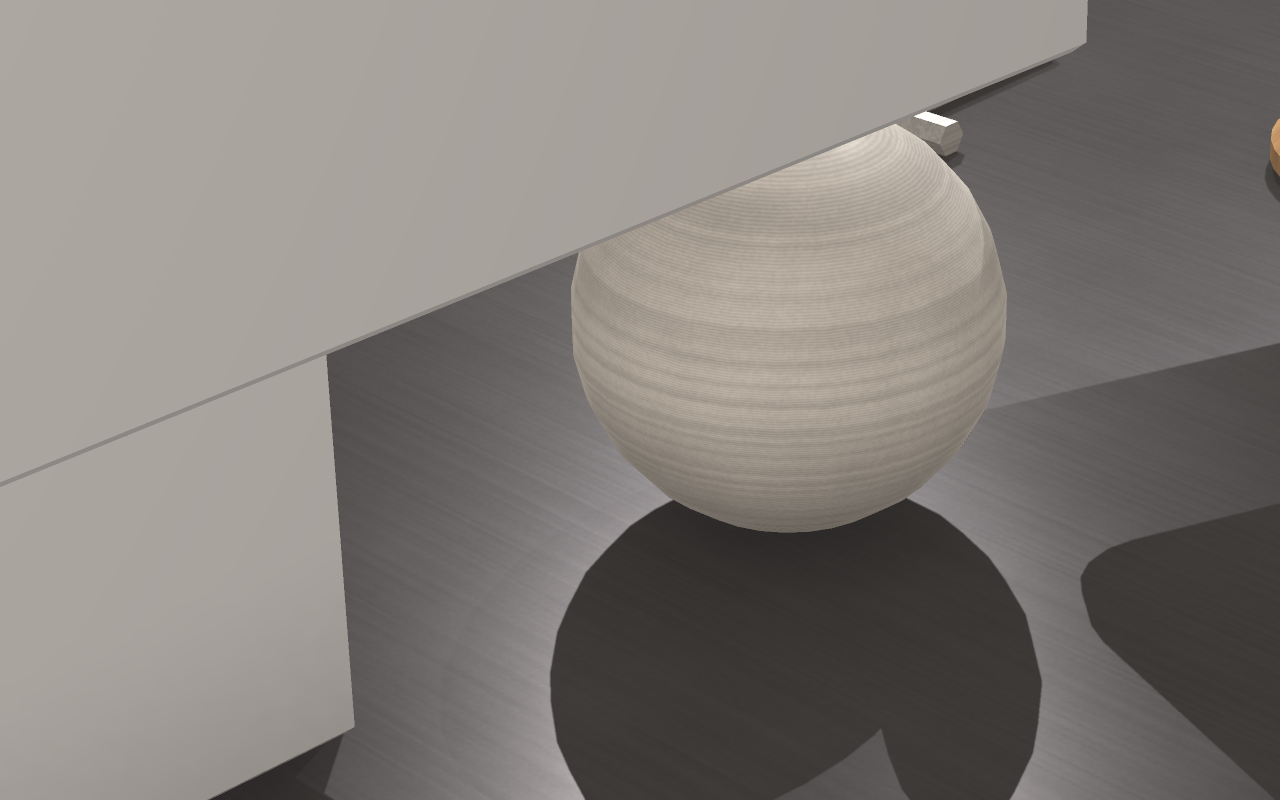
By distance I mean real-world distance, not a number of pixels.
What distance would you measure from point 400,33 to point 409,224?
0.055 ft

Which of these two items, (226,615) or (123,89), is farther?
(226,615)

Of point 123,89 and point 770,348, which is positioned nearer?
point 123,89

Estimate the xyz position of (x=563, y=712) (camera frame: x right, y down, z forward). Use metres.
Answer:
(-0.011, 0.046, 0.504)

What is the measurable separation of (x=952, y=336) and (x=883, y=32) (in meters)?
0.20

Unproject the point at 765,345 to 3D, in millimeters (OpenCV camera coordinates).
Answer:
(19, -8, 509)

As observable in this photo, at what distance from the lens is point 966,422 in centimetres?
53.1

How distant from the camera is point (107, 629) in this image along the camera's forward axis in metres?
0.45

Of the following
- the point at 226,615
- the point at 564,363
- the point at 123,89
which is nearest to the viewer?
the point at 123,89

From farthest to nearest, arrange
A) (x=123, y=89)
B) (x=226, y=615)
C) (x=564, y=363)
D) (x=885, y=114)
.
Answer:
(x=564, y=363), (x=226, y=615), (x=885, y=114), (x=123, y=89)

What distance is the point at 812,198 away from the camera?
0.51m

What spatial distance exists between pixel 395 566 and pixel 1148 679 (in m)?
0.12

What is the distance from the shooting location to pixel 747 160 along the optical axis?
31.1 centimetres

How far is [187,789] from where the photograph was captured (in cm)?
47.0

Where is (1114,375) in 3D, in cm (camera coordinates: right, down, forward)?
(8.3, -0.4, 59.8)

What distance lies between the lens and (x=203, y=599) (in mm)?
461

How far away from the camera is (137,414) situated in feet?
0.89

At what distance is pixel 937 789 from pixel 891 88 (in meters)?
0.18

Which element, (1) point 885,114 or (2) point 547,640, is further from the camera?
(2) point 547,640

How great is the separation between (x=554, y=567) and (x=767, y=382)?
0.178 feet

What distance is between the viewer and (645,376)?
1.703 ft

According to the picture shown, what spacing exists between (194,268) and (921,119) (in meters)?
0.43

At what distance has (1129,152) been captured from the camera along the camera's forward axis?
0.69 m
